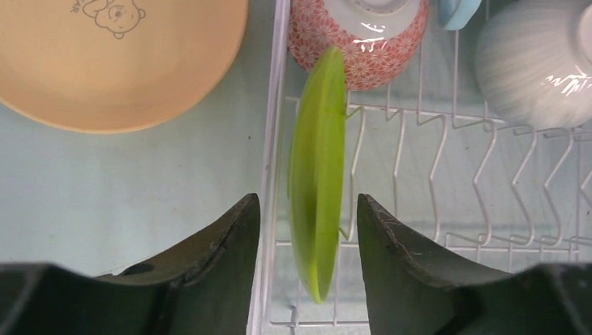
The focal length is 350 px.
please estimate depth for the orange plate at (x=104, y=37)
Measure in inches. It's 10.4 inches away.
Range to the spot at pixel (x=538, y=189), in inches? It's 12.6 inches away.
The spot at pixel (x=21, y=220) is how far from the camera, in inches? Close to 10.2 inches.
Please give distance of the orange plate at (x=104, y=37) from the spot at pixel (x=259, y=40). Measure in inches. About 4.6 inches apart.
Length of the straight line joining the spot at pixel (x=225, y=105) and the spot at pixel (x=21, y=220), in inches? 6.6 inches
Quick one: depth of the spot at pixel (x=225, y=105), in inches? I'd say 11.0 inches.
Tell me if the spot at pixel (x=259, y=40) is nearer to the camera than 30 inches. Yes
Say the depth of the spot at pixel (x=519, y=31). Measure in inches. Its depth is about 9.7 inches.
